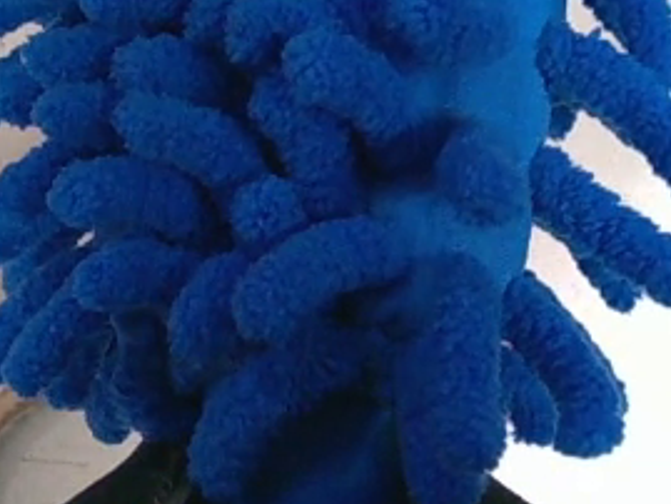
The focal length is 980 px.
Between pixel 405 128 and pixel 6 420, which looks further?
pixel 6 420

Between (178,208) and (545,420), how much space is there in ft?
0.150

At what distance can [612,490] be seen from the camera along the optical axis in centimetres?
27.8

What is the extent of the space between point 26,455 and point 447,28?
0.215 meters

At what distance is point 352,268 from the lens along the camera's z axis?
0.095 meters

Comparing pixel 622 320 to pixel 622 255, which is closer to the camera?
pixel 622 255

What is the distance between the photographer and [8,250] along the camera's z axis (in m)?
0.120

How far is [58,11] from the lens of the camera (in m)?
0.116

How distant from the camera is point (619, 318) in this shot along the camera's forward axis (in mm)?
285

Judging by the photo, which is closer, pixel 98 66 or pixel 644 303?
pixel 98 66

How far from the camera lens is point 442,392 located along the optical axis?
94 millimetres

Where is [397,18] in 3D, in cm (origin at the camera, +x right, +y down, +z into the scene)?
(0.6, -2.2, 9.5)

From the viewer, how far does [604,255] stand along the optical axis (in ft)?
0.342

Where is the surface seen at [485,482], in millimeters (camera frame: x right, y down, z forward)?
(15, 23, 95)

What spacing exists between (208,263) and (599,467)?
206 mm

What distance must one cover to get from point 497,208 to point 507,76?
0.015 m

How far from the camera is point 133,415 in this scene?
0.368ft

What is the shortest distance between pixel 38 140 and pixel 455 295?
8.43 inches

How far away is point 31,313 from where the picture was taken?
0.379 feet

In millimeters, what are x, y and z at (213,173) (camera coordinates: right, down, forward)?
(-13, -8, 102)
